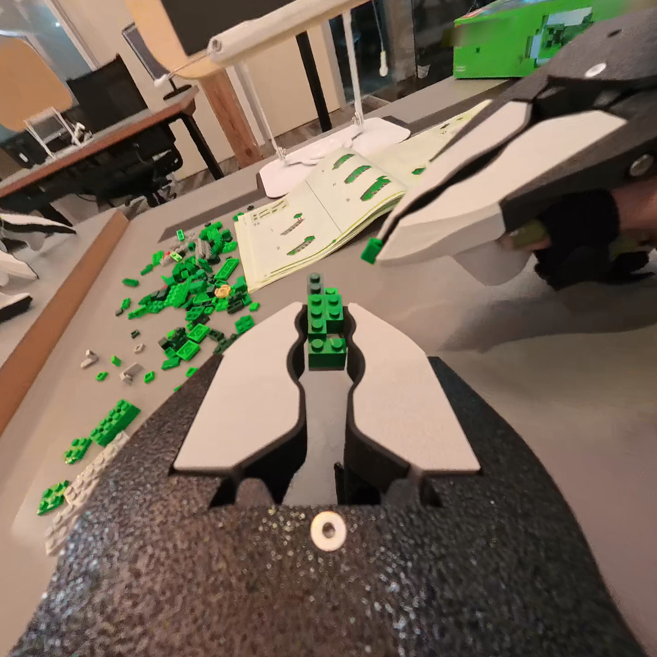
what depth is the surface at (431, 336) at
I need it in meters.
About 0.192 meters
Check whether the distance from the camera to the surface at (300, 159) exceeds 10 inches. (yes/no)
Yes
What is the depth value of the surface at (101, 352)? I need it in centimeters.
About 30.2 centimeters
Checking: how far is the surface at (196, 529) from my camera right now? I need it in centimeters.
About 4.9 centimeters
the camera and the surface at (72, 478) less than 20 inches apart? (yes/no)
Yes
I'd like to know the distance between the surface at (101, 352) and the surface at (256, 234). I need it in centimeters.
About 21.2 centimeters
